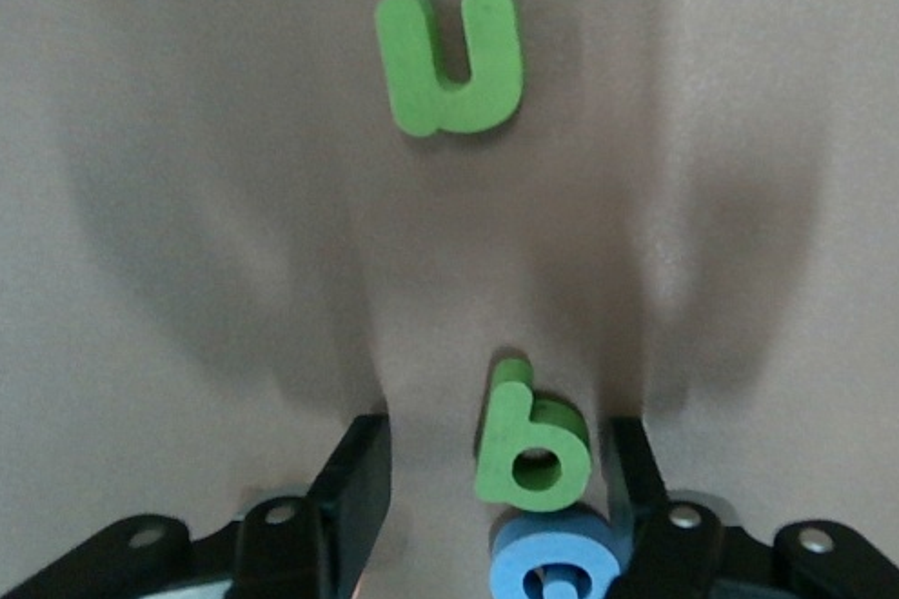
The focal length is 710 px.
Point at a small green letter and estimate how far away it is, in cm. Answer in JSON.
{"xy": [536, 447], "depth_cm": 14.2}
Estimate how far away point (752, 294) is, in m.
0.137
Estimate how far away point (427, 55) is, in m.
0.116
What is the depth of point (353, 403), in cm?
15.1
